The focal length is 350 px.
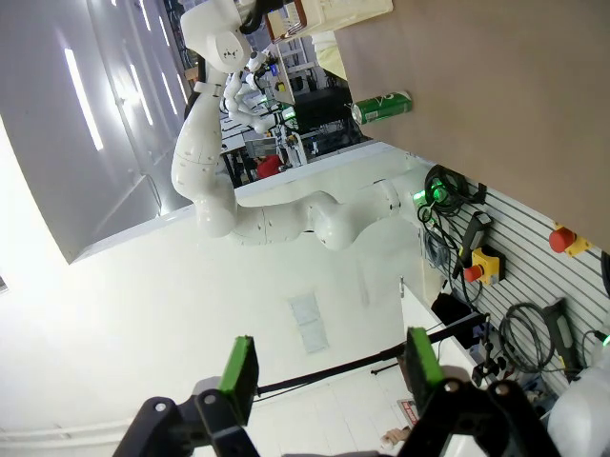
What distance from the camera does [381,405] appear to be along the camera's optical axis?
7.782 feet

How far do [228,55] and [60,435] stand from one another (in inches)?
143.15

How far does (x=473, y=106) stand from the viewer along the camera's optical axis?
500 mm

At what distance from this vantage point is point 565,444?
0.902ft

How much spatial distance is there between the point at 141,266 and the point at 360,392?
1.862 metres

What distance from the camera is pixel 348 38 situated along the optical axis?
2.858 feet

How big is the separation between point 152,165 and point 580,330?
14.030 ft

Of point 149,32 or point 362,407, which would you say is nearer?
point 362,407

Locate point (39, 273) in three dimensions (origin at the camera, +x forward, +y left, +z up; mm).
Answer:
(1782, 1790, -243)

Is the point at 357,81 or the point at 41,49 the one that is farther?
the point at 41,49

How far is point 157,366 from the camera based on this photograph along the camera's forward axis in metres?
2.208

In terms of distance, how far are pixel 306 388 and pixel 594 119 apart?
2.779 m

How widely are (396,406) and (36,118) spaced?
335.9 cm

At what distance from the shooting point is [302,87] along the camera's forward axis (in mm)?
3491

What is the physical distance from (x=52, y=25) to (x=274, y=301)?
9.849 feet

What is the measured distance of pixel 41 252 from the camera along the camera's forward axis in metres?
1.739

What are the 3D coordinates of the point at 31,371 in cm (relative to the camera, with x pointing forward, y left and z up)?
(201.3, 228.9, -111.1)

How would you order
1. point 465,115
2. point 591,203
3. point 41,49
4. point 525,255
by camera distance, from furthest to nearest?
point 41,49, point 525,255, point 465,115, point 591,203

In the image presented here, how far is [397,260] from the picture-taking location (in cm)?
224.0

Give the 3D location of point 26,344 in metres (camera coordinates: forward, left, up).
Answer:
(1.921, 2.192, -0.829)

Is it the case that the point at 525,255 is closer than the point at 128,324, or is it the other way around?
the point at 525,255

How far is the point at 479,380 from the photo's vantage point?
0.799m

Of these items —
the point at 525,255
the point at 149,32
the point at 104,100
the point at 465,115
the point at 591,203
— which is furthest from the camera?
the point at 149,32
